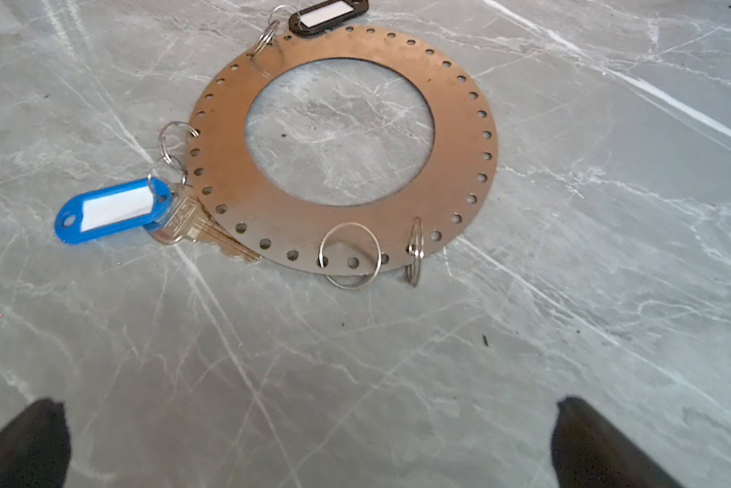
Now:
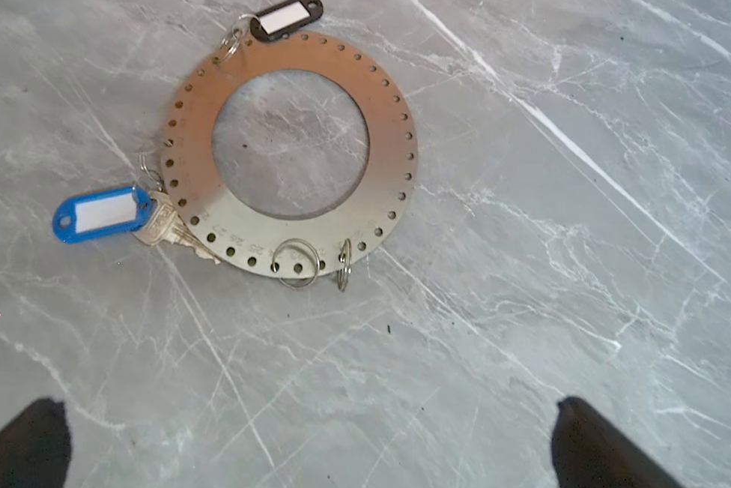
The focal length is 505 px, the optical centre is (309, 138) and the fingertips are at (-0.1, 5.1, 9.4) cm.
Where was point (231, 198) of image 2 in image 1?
[267, 187]
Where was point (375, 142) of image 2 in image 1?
[441, 122]
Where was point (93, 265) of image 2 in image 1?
[96, 269]
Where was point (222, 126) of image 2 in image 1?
[256, 118]
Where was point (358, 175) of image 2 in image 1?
[423, 159]
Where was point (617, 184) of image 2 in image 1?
out of view
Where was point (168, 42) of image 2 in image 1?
[201, 45]
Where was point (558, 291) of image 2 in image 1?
[726, 286]
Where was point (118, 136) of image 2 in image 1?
[140, 133]
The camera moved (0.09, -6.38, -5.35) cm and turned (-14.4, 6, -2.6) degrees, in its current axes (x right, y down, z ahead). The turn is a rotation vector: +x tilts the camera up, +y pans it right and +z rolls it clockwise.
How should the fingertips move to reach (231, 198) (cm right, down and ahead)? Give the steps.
Same point in image 1: (267, 187)
Lens distortion: small
With the camera's turn undone = (267, 187) rotated by (14.4, -6, 2.6) degrees = (213, 56)
Disparity in y = 56 − 198 = -142 px
Pixels from centre = 56 − 138 = -82 px
Depth = (focal length × move down − pixels from centre × move ahead) ÷ disparity = (505 × (-6.38) − (-82) × (-5.35)) ÷ (-142) = (-3221.9 − 438.7) ÷ (-142) = -3660.6 ÷ (-142) = 25.8 cm
Right of the camera ≈ -4.0 cm
Down from the camera ≈ 2.9 cm
Offset = (right, down, depth) − fingertips = (-4.0, 2.9, 25.8) − (-0.1, 5.1, 9.4) = (-3.9, -2.2, 16.4) cm
Between the fingers? no
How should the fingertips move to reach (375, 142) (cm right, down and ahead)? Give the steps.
Same point in image 1: (441, 122)
Lens distortion: small
With the camera's turn undone = (441, 122) rotated by (14.4, -6, 2.6) degrees = (393, -2)
Disparity in y = -2 − 142 = -144 px
Pixels from centre = -2 − 138 = -140 px
Depth = (focal length × move down − pixels from centre × move ahead) ÷ disparity = (505 × (-6.38) − (-140) × (-5.35)) ÷ (-144) = (-3221.9 − 749) ÷ (-144) = -3970.9 ÷ (-144) = 27.6 cm
Right of the camera = (x − centre x) × depth ÷ focal length = (375 − 309) × 27.6 ÷ 505 = 3.6 cm
Down from the camera = (y − centre y) × depth ÷ focal length = (142 − 138) × 27.6 ÷ 505 = 0.2 cm
Offset = (right, down, depth) − fingertips = (3.6, 0.2, 27.6) − (-0.1, 5.1, 9.4) = (3.7, -4.9, 18.2) cm
Between the fingers? no
